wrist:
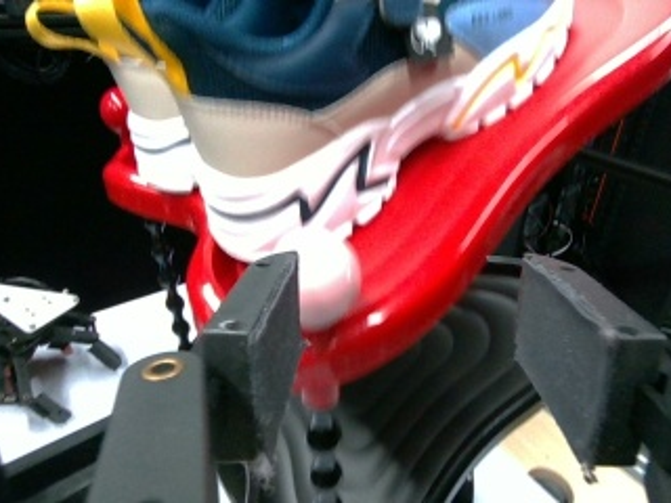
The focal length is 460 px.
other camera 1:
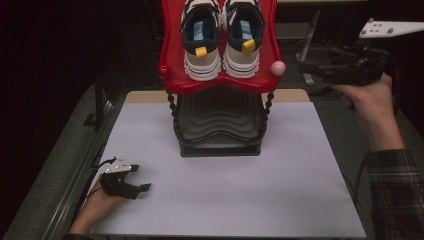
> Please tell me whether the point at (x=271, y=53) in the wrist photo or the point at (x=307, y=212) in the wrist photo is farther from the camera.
The point at (x=307, y=212) in the wrist photo
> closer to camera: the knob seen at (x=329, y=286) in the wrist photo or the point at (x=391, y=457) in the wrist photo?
The knob seen at (x=329, y=286) in the wrist photo
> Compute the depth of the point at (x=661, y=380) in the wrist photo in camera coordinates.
Around 6.7 centimetres
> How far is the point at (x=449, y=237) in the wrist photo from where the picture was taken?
Around 17.0 centimetres
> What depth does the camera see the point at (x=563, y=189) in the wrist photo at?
Around 169.0 centimetres
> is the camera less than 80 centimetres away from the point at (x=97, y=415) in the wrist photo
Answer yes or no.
Yes
